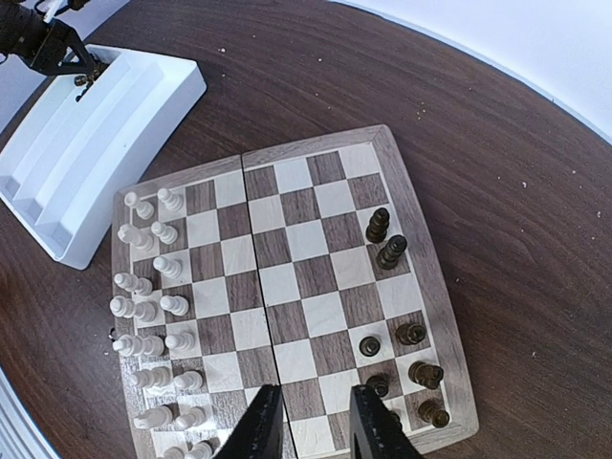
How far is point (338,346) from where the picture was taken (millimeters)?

232mm

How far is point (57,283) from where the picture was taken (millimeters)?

290mm

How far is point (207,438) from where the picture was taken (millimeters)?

211mm

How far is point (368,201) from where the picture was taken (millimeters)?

270mm

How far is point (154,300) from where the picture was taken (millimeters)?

253mm

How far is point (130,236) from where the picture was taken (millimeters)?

242mm

